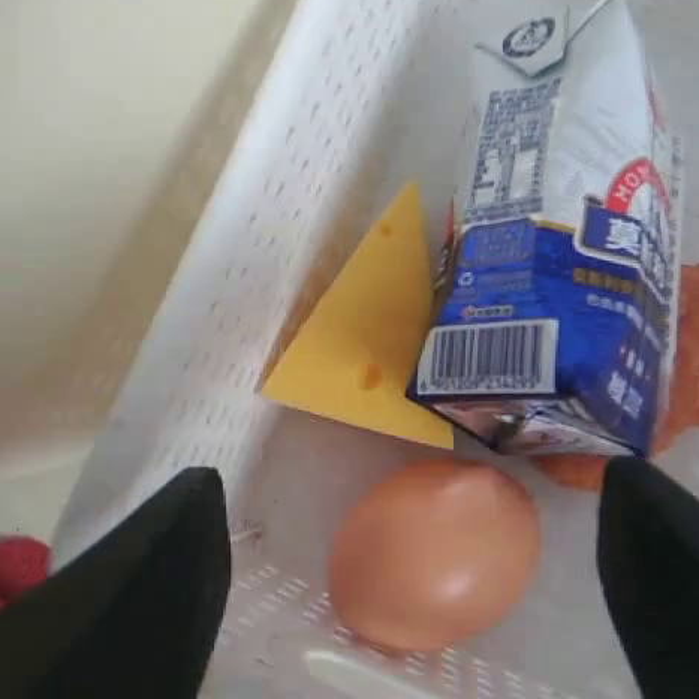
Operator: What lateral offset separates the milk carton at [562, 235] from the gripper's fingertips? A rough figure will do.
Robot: 3 centimetres right
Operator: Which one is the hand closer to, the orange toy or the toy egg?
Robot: The toy egg
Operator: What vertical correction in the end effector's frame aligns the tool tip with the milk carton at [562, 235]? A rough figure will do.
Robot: 3 centimetres up
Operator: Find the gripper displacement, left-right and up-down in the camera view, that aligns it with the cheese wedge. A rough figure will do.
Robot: 1 centimetre left, 0 centimetres up
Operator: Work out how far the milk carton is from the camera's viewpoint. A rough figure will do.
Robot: 16 centimetres
